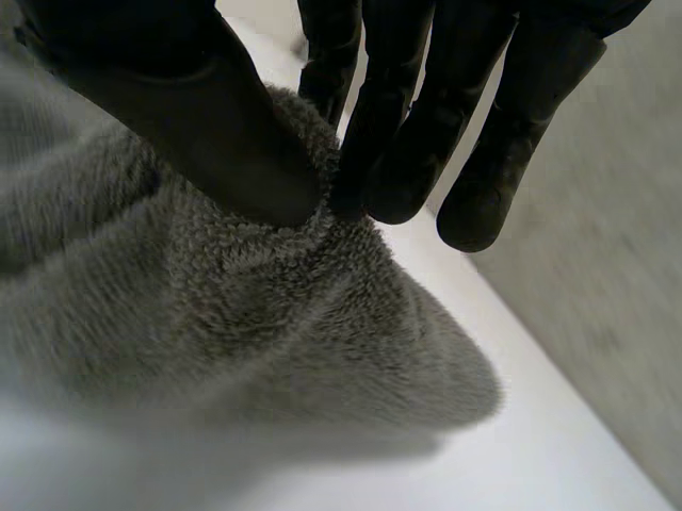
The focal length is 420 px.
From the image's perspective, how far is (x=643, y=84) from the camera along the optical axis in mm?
515

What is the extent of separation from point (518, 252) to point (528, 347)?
13.5 cm

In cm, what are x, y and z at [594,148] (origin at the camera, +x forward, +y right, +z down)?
(54.5, 33.6, -13.6)

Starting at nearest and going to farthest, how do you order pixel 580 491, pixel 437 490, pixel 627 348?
1. pixel 437 490
2. pixel 580 491
3. pixel 627 348

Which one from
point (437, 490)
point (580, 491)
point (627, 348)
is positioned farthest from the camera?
point (627, 348)

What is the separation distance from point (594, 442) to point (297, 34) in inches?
33.79

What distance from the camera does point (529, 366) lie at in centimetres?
50.8

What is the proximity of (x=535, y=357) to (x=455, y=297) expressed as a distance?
0.137m

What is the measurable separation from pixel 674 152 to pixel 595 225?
116 millimetres

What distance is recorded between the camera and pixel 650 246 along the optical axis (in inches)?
19.80

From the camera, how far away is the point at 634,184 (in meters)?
0.516

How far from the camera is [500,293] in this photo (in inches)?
23.99

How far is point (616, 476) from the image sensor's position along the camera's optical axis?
0.453m

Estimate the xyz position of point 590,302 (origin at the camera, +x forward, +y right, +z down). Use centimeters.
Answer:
(53.9, 32.8, 6.6)

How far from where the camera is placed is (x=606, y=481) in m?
0.432

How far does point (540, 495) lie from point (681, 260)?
32.8cm

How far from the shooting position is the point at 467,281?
0.577m

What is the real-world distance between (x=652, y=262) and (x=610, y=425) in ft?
0.682

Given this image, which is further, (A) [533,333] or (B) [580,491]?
(A) [533,333]

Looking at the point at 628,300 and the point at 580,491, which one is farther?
the point at 628,300

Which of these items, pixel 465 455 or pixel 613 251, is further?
pixel 613 251

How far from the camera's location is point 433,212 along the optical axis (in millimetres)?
683

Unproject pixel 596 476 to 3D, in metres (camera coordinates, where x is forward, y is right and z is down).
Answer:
(0.428, 0.267, 0.231)
